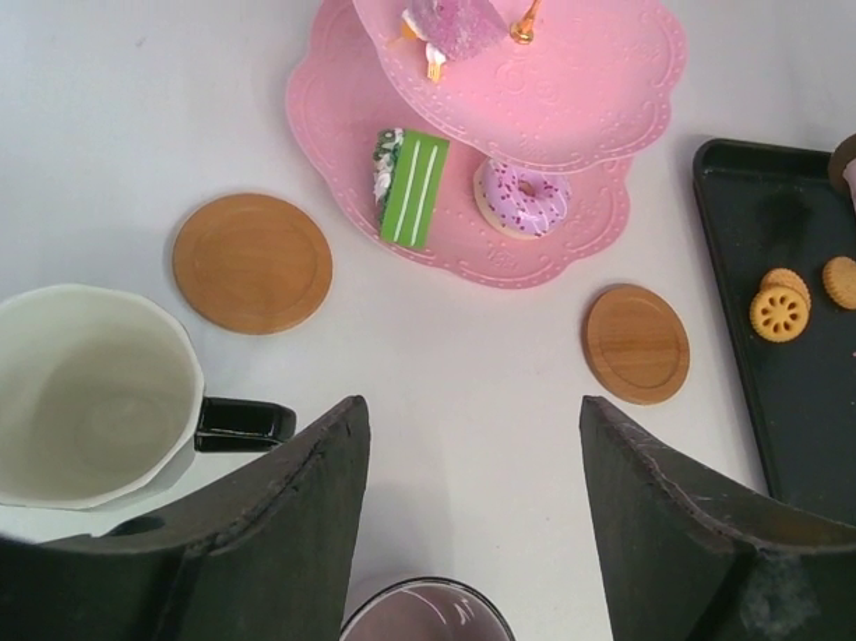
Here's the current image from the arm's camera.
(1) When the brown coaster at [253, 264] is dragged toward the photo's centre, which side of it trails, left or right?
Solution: left
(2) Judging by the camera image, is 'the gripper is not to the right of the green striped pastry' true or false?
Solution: false
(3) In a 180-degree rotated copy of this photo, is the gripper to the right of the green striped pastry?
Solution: no
